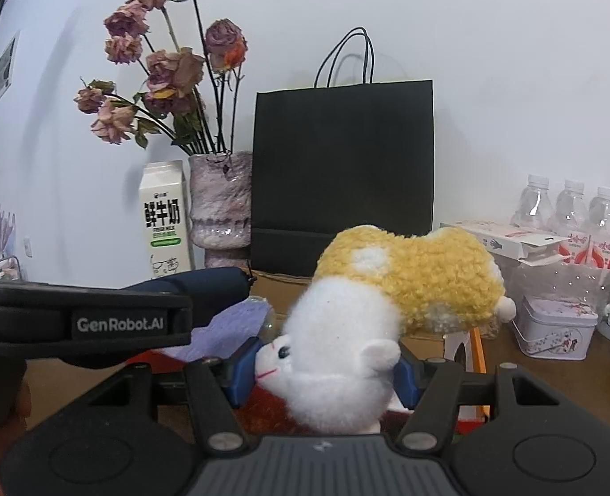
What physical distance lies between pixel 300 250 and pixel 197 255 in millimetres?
210

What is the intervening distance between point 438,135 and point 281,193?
251 millimetres

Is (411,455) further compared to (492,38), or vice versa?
(492,38)

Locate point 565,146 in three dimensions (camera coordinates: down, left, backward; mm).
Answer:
(-161, -389, -367)

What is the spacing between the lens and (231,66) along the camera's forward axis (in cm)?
31.7

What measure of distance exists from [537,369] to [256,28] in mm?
705

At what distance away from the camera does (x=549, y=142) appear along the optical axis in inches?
14.84

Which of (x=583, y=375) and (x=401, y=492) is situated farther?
(x=583, y=375)

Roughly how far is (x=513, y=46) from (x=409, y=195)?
1.039 feet

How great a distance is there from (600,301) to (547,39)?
0.419 metres

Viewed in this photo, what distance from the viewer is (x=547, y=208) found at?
38.2 cm

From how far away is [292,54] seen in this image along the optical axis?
50.5 centimetres

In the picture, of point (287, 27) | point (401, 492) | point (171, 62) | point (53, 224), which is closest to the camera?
point (401, 492)

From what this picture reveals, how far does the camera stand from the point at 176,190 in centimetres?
48.3

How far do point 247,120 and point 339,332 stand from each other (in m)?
0.534

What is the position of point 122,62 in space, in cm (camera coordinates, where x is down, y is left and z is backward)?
(-32.0, 31.5, -43.6)

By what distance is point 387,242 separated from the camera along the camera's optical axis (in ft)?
0.503

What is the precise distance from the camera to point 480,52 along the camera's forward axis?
1.270ft

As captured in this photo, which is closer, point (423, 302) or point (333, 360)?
point (333, 360)

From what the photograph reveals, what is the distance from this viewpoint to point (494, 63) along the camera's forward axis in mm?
383

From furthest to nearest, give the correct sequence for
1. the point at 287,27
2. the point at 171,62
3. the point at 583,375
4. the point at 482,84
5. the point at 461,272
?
the point at 287,27, the point at 482,84, the point at 171,62, the point at 583,375, the point at 461,272

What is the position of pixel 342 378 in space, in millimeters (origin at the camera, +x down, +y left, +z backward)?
(44, -12, -105)

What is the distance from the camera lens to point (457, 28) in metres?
0.390
